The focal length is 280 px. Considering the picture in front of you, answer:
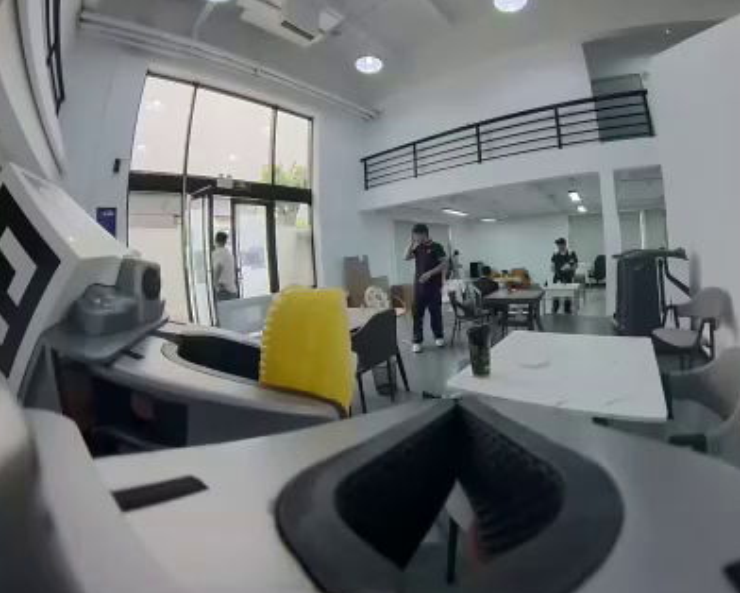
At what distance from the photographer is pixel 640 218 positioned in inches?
218.18

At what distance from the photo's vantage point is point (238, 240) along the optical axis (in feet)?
17.304

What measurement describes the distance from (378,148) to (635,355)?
22.239 ft

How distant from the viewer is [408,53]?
16.772 ft

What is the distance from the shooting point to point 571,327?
3.422 m

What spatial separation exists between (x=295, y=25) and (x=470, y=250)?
6.798m

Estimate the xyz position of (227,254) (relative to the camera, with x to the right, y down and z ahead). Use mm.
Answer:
(-2552, -699, 5069)

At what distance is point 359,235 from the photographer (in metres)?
6.890

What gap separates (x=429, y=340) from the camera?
391.6 cm

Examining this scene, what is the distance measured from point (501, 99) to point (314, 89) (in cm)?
379.7

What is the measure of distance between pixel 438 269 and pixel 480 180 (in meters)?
2.293

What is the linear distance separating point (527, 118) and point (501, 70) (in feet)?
3.872

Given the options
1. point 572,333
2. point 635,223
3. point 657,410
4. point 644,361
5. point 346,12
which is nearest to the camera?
point 657,410

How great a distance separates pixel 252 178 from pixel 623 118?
6.646 metres

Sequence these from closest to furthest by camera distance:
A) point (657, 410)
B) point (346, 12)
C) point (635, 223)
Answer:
point (657, 410) < point (346, 12) < point (635, 223)

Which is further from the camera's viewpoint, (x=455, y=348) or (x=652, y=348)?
(x=455, y=348)

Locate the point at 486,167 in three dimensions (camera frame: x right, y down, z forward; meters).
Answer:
(1.988, -2.322, 4.451)

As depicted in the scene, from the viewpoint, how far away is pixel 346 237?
6.637 meters

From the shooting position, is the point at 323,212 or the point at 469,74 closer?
the point at 469,74

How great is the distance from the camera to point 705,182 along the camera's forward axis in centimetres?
121.8

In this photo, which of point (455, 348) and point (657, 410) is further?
point (455, 348)

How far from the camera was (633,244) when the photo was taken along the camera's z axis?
5.931 metres

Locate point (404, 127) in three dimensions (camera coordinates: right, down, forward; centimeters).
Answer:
(62.0, -375.5, 571.4)
